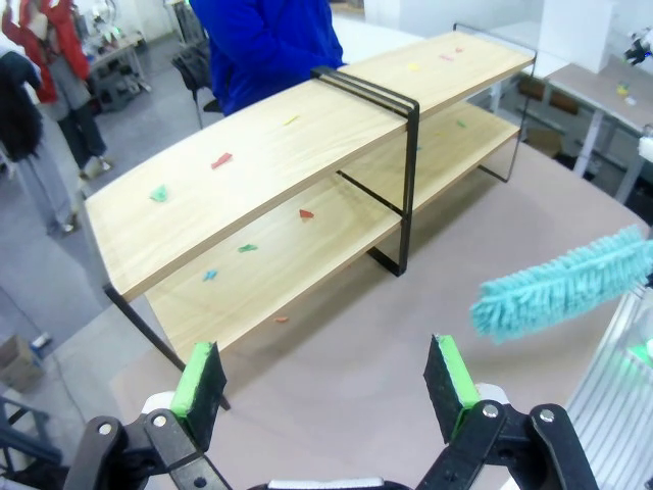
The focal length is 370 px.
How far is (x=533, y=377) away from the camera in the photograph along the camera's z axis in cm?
54.6

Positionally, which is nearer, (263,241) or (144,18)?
(263,241)

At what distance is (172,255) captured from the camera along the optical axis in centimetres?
34.2

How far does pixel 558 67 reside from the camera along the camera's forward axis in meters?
1.516

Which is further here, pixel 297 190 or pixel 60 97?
pixel 60 97

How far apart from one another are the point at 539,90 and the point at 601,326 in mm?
2796

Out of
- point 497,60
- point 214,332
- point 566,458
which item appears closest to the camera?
point 566,458

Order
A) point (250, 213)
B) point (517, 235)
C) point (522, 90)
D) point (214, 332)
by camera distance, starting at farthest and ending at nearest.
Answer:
point (522, 90)
point (517, 235)
point (214, 332)
point (250, 213)

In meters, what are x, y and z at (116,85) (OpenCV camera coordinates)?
(-2.224, -1.753, 3.223)

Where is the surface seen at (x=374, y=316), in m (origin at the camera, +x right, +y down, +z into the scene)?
(0.088, 0.120, 0.659)

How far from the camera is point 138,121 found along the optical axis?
2.991 m

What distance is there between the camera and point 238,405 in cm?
57.3

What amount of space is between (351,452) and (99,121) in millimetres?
3944

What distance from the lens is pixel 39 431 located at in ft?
3.962

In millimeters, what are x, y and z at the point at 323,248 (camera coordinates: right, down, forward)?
(-4, -3, 564)

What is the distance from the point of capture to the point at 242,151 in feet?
1.440

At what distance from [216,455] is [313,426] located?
0.168 metres

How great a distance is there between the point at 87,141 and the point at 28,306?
47.40 inches

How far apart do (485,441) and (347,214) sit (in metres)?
0.534

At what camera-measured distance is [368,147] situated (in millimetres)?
431

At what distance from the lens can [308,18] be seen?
2.416ft

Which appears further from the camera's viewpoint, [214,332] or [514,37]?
[514,37]

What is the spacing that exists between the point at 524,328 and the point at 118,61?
4.213 m
